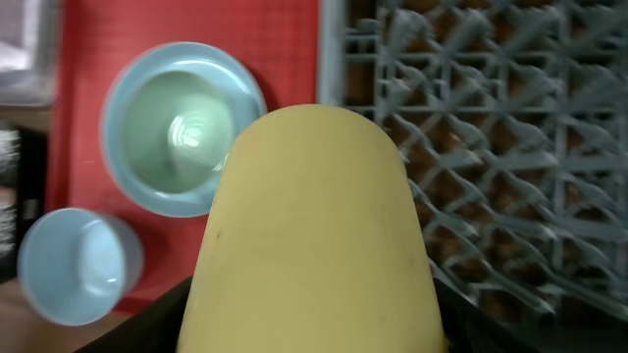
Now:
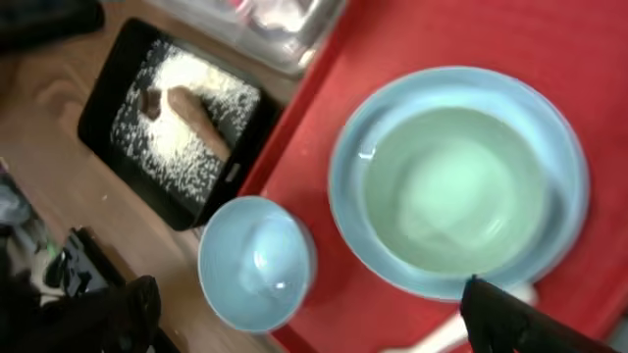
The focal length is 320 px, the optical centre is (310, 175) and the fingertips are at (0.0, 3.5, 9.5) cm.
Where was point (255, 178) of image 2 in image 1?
[56, 201]
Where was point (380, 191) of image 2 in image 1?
[149, 158]
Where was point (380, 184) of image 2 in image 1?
[146, 152]
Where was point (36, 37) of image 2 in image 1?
out of view
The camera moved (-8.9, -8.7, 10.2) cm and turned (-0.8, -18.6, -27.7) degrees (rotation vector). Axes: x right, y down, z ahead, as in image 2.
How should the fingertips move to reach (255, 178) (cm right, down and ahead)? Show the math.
Match in image 1: (56, 201)
Lens distortion: small
Corrected for the turn = (56, 201) rotated by (0.8, 18.6, 27.7) degrees = (206, 114)
Disparity in y = 114 - 178 = -64 px
Pixels from centre = 114 - 175 = -61 px
Depth = (focal length · move down - pixels from centre · move ahead) / disparity = (320 · (-8.7) - (-61) · 10.2) / (-64) = (-2784 - (-622.2)) / (-64) = -2161.8 / (-64) = 33.8 cm
Right of the camera = (x - centre x) · depth / focal length = (255 - 310) · 33.8 / 320 = -5.8 cm
Down from the camera = (y - centre y) · depth / focal length = (178 - 175) · 33.8 / 320 = 0.3 cm
Offset = (right, down, depth) - fingertips = (-5.8, 0.3, 33.8) - (0.0, 3.5, 9.5) = (-5.8, -3.2, 24.3) cm
Is that point where the fingertips would close? no
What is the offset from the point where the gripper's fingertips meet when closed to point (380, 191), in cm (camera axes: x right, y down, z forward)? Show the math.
Match in image 1: (149, 158)
Lens distortion: small
Corrected for the turn = (149, 158) rotated by (0.8, 18.6, 27.7) degrees = (285, 112)
Disparity in x = 285 - 380 = -95 px
Pixels from centre = 285 - 310 = -25 px
Depth = (focal length · move right - pixels from centre · move ahead) / disparity = (320 · (-8.9) - (-25) · 10.2) / (-95) = (-2848 - (-255)) / (-95) = -2593 / (-95) = 27.3 cm
Right of the camera = (x - centre x) · depth / focal length = (380 - 310) · 27.3 / 320 = 6.0 cm
Down from the camera = (y - centre y) · depth / focal length = (191 - 175) · 27.3 / 320 = 1.4 cm
Offset = (right, down, depth) - fingertips = (6.0, 1.4, 27.3) - (0.0, 3.5, 9.5) = (6.0, -2.1, 17.8) cm
Is that point where the fingertips would close? no
